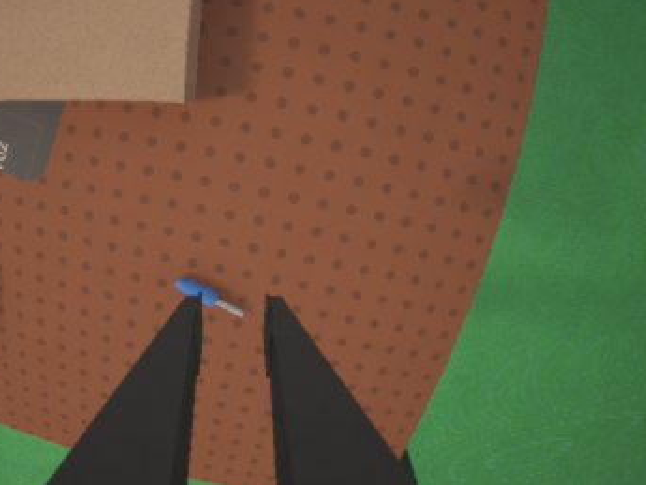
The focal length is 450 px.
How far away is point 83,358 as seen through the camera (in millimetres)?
253

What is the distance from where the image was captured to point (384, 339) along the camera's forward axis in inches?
10.48

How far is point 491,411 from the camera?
1.29 meters

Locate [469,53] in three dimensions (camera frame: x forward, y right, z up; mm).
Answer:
(218, 81, 99)

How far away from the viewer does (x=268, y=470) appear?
0.29 m

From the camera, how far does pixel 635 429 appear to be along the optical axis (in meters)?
1.45

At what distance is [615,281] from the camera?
1.19 meters

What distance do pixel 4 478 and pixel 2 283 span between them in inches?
66.73

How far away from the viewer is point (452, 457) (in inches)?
52.90

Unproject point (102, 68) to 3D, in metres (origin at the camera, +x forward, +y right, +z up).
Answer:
(0.176, -0.098, 0.081)

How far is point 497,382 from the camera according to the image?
125.6 cm

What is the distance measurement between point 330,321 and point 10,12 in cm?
24.2

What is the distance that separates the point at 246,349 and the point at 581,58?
1153 millimetres
